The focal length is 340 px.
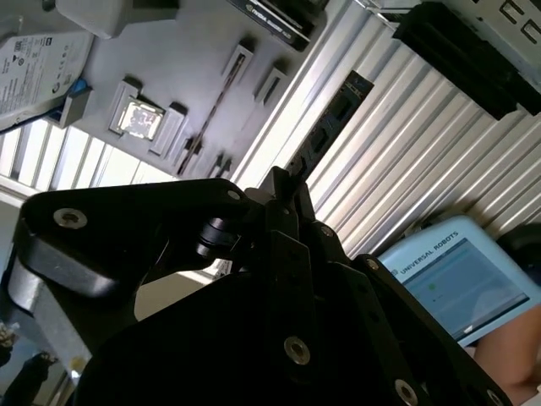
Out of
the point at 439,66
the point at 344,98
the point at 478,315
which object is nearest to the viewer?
the point at 344,98

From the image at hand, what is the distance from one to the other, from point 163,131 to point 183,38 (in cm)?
8.9

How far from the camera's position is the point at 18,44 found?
0.21m

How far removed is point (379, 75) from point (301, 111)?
0.08 metres

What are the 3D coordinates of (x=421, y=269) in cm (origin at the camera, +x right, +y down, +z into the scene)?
(18.4, 8.1, 40.4)

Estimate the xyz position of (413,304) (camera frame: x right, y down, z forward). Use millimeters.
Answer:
(44, 31, 102)

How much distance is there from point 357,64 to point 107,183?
0.30 meters

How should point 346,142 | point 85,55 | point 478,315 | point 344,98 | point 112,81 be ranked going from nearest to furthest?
point 344,98 < point 85,55 < point 112,81 < point 346,142 < point 478,315

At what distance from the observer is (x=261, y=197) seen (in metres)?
0.13

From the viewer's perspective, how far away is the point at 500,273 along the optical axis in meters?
0.41

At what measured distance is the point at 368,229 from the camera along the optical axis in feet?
1.37

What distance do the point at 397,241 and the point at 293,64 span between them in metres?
0.23

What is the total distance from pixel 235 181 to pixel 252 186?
0.066ft

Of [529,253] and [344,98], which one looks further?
[529,253]

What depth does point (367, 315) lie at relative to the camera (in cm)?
7.9

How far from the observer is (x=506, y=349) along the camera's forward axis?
1.639 feet

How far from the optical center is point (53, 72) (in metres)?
0.26

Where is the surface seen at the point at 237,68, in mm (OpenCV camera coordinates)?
(-29, -118, 295)

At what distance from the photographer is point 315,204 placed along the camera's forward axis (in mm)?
398

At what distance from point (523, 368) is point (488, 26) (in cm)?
57.7

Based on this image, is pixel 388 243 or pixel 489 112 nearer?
pixel 489 112

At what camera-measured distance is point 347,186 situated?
1.263ft

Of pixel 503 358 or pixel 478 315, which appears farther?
pixel 503 358
